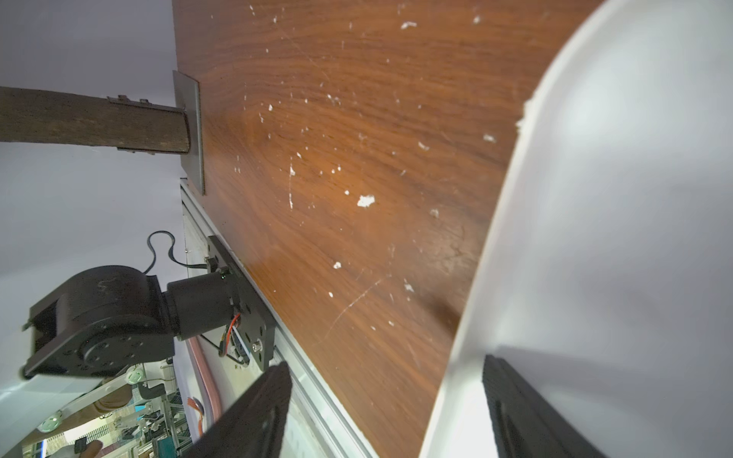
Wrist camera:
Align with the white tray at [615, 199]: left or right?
Right!

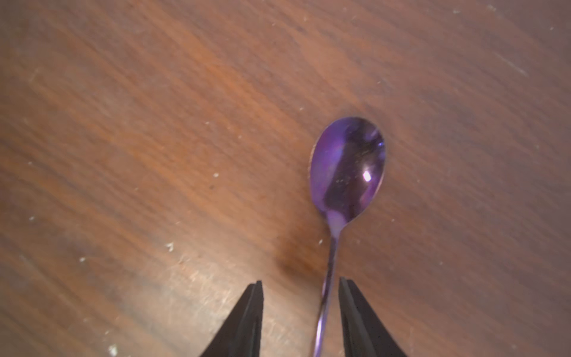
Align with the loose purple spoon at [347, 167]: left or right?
Right!

